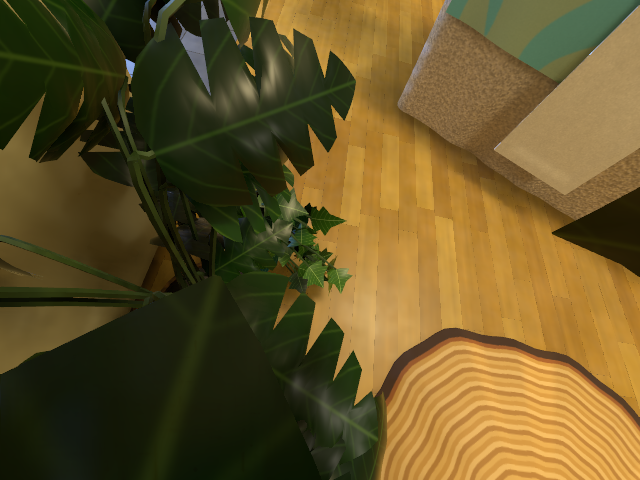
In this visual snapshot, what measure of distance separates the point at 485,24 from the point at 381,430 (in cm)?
102.2

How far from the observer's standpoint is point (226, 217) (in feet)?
0.773

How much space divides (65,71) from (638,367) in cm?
142.9

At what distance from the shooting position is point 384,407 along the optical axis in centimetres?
36.0

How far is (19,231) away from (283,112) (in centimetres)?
42.2

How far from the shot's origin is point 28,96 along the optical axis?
0.509 feet

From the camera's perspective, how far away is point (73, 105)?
0.607 feet

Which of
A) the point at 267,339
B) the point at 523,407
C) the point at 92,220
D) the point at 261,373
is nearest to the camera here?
the point at 261,373

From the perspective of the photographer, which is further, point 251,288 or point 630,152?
point 630,152

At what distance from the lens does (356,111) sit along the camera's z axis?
108.6 centimetres

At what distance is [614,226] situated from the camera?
86 mm

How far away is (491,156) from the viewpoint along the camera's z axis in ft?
3.344

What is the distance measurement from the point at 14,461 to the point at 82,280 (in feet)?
2.016

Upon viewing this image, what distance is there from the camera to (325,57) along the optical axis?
3.928ft

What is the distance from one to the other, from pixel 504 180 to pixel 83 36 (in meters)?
1.270

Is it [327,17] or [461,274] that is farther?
[327,17]

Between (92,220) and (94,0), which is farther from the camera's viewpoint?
(92,220)

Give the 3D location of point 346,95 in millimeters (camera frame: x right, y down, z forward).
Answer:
(22, -121, 221)

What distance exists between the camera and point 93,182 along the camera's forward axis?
0.461m

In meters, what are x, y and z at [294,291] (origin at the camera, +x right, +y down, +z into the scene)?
(-0.072, 0.145, 0.743)

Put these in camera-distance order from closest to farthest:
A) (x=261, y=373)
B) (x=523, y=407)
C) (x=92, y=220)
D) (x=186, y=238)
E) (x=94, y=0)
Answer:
1. (x=261, y=373)
2. (x=94, y=0)
3. (x=186, y=238)
4. (x=92, y=220)
5. (x=523, y=407)

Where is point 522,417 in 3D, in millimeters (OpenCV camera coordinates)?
(540, 473, 701)

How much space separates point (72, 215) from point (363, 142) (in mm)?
890
